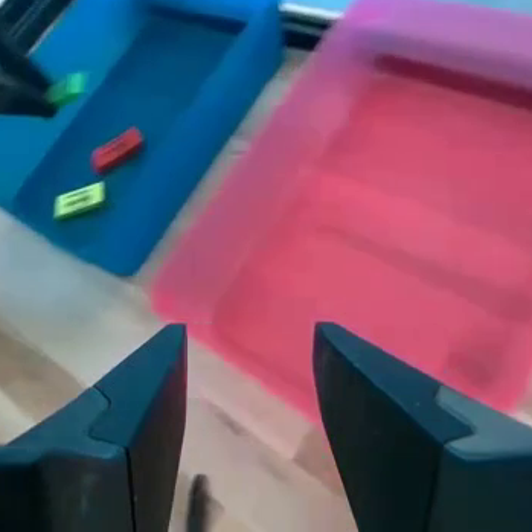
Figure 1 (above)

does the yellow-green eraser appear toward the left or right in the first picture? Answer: Left
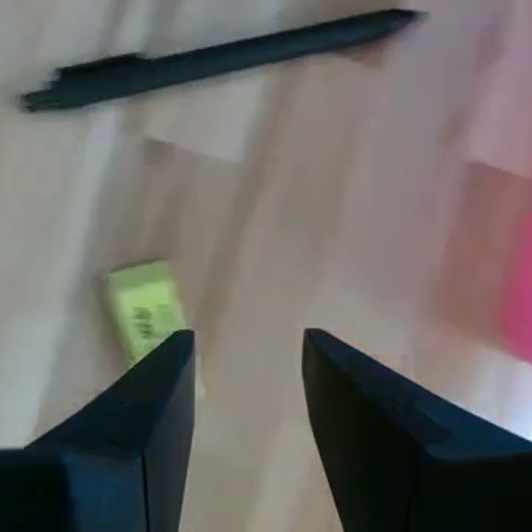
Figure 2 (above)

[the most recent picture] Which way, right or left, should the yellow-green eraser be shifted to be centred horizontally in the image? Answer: Right
